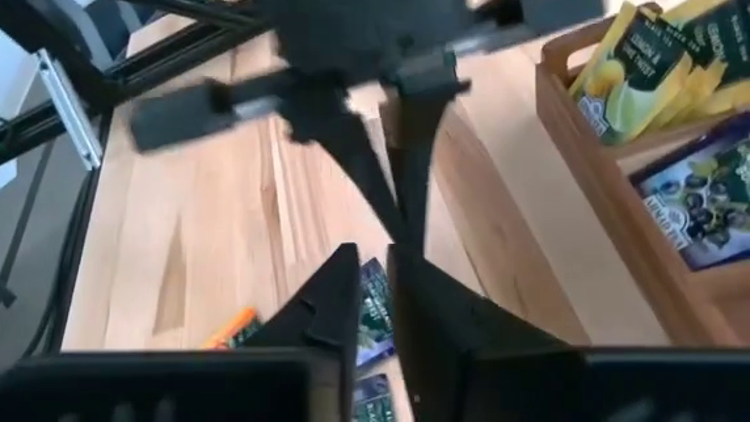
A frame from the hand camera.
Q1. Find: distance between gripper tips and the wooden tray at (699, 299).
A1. About 16.5 centimeters straight-line.

